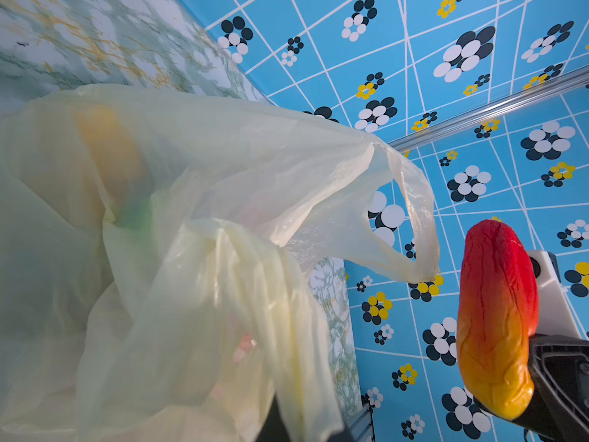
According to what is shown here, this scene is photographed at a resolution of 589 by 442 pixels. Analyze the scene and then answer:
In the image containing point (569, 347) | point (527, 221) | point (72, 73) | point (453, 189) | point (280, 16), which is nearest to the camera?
point (569, 347)

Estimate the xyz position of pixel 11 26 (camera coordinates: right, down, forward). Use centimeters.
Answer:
(-26.3, -16.9, 22.9)

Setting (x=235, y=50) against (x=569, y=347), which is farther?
(x=235, y=50)

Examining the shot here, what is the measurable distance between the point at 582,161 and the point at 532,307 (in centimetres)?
75.4

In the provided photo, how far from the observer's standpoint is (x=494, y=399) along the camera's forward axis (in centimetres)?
15.9

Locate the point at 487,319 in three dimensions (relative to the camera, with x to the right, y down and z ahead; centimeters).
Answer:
(13.1, 6.2, 16.7)

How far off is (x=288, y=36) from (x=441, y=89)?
45.7cm

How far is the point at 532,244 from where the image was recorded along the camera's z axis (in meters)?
0.619

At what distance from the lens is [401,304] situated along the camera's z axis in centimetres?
75.6

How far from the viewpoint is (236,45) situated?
533 millimetres

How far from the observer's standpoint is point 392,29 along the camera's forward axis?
521 mm

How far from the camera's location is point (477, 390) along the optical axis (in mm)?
166

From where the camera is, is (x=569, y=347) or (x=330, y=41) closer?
(x=569, y=347)

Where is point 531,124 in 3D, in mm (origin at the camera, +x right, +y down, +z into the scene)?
(687, -261, 676)

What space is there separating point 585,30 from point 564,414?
83.9cm

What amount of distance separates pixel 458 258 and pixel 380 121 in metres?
0.449

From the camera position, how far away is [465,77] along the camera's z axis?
2.094 ft

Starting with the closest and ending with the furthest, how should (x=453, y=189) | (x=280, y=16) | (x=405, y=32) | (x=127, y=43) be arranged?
(x=127, y=43)
(x=280, y=16)
(x=405, y=32)
(x=453, y=189)

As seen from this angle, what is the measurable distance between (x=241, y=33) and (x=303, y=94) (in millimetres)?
211

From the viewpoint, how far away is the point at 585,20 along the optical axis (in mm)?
514

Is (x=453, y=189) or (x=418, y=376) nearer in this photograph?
(x=418, y=376)

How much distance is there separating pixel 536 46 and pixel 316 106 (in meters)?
0.562

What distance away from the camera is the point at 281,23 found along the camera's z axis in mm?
499
